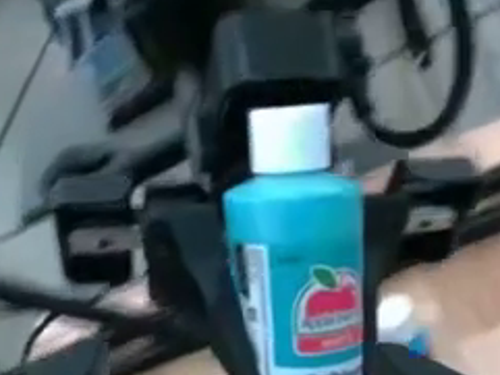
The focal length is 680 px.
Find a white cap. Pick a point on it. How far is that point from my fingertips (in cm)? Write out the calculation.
Where the fingertips would meet: at (241, 369), depth: about 10.9 cm
White cap: at (291, 139), depth: about 23.5 cm
Ahead = object depth - fingertip depth = 23.5 - 10.9 = 12.6 cm
Right of the fingertips: about 3.0 cm
Down from the fingertips: about -5.8 cm
Total distance = sqrt(ahead^2 + right^2 + down^2) = sqrt(12.6^2 + 3.0^2 + (-5.8)^2) = 14.2 cm
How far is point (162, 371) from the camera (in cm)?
69.3
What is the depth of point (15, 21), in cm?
552.4
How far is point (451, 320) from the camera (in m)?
0.569
